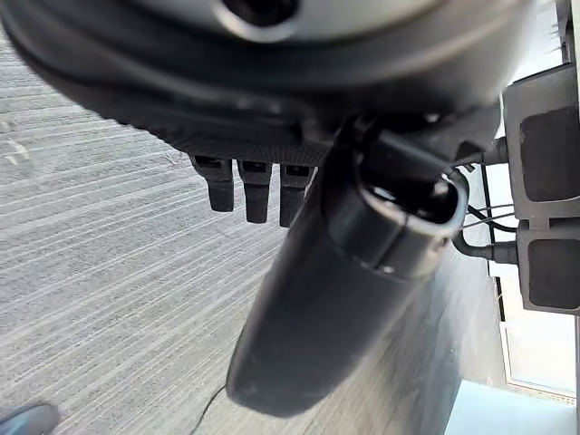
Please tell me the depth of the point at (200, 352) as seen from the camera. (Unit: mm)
About 672 mm.
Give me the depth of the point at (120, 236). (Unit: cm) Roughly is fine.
Looks like 58 cm.
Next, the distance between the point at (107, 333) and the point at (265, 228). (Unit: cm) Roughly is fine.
Roughly 45 cm in a straight line.
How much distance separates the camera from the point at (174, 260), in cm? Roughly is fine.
Close to 65 cm.
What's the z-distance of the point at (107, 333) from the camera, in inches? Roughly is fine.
I'd estimate 22 in.
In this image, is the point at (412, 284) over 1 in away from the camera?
Yes
